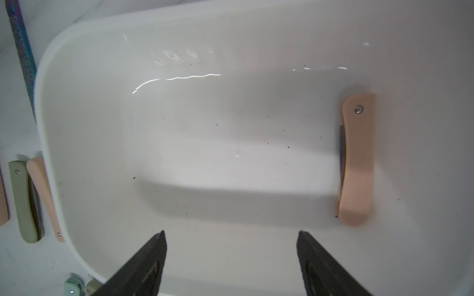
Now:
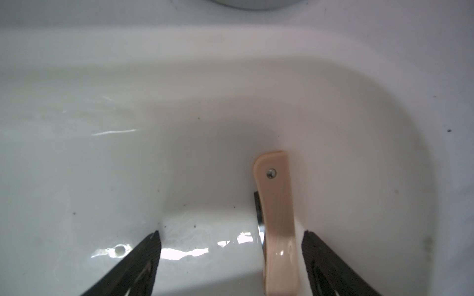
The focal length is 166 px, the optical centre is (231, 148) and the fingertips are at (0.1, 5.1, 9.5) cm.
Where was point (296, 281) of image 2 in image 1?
[369, 205]
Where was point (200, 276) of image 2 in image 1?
[285, 186]
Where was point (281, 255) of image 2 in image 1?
[357, 180]
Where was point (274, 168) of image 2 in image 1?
[361, 105]
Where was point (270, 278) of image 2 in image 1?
[345, 198]
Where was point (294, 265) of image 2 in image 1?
[368, 192]
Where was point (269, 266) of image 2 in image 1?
[346, 186]
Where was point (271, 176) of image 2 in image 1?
[358, 111]
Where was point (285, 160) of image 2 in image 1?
[372, 99]
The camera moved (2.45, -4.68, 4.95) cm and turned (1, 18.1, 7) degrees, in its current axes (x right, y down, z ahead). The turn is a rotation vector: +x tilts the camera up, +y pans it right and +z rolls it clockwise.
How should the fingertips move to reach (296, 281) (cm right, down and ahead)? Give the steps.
Match in image 1: (369, 205)
Lens distortion: small
With the camera's turn undone = (369, 205) rotated by (-1, -18.1, -7) degrees = (302, 186)
Shift in y = 186 - 281 = -95 px
Pixels from centre = 186 - 148 = 38 px
Depth = (focal length × move down - pixels from centre × move ahead) / shift = (166 × (-4.68) - 38 × 4.95) / (-95) = (-776.88 - 188.1) / (-95) = -964.98 / (-95) = 10.2 cm
Right of the camera ≈ 4.0 cm
Down from the camera ≈ 7.7 cm
Offset = (right, down, depth) - fingertips = (4.0, 7.7, 10.2) - (0.1, 5.1, 9.5) = (3.9, 2.6, 0.7) cm
Would closing now pinch that exact spot? no
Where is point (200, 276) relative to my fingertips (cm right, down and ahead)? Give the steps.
Match in image 1: (285, 186)
Lens distortion: small
With the camera's turn undone = (285, 186) rotated by (-1, -18.1, -7) degrees = (235, 184)
Shift in y = 184 - 276 = -92 px
Pixels from centre = 184 - 148 = 36 px
Depth = (focal length × move down - pixels from centre × move ahead) / shift = (166 × (-4.68) - 36 × 4.95) / (-92) = (-776.88 - 178.2) / (-92) = -955.08 / (-92) = 10.4 cm
Right of the camera ≈ -1.9 cm
Down from the camera ≈ 7.5 cm
Offset = (right, down, depth) - fingertips = (-1.9, 7.5, 10.4) - (0.1, 5.1, 9.5) = (-2.0, 2.4, 0.9) cm
Would closing now pinch that exact spot? no
